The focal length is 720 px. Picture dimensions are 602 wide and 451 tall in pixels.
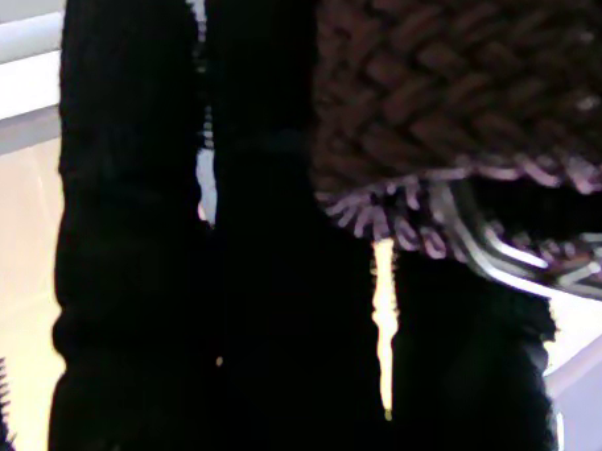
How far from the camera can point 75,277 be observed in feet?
0.32

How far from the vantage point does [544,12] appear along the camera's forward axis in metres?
0.07

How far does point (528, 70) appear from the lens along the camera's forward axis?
0.07 meters

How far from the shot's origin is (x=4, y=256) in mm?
359

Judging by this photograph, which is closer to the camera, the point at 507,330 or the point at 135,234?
the point at 135,234

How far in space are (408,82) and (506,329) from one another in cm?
6.1

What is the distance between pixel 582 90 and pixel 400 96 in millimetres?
18

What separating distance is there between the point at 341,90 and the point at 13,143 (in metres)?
0.30

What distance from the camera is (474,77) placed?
7.5 centimetres

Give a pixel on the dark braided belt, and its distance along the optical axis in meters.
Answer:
[466, 44], 0.076 meters

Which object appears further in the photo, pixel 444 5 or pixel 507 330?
pixel 507 330

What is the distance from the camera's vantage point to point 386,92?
7.8 cm

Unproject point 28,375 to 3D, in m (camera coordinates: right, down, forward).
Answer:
(-0.142, 0.076, 0.381)

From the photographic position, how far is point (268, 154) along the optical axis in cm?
9.8

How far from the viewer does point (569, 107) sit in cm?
7.2

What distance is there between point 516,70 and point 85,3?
0.06 m

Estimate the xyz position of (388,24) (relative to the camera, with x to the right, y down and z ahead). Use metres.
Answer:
(0.010, -0.023, 0.079)
